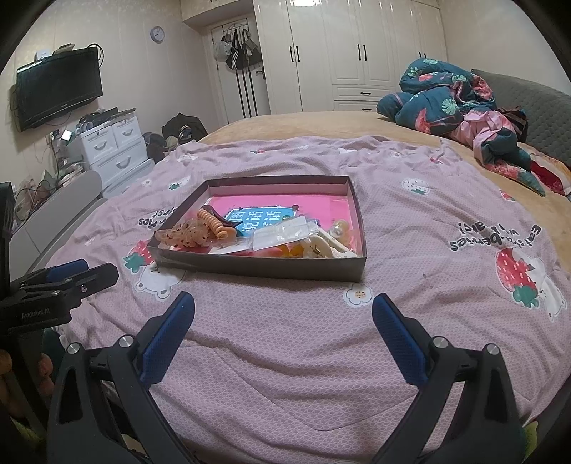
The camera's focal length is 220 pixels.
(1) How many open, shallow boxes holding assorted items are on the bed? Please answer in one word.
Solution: One
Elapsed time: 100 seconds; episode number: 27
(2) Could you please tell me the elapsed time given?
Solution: 100 seconds
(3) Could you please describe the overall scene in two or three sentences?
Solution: This is a bedroom with a bed covered by a pale fabric with a strawberry print, and a shallow dark-rimmed box of assorted items rests on it. Behind the bed are white cabinets, with a screen and a set of drawers to the left and a bundled dark, patterned cloth to the right. Black gripper parts are visible along the lower edge of the view.
(4) What is the distance between the camera and the shallow dark cardboard box seen at (257, 268) in millimeters?
Solution: ~258 millimeters
(5) Give me the depth of the lacy orange scrunchie seen at (186, 234). In millimeters, please.
Solution: ~294 millimeters
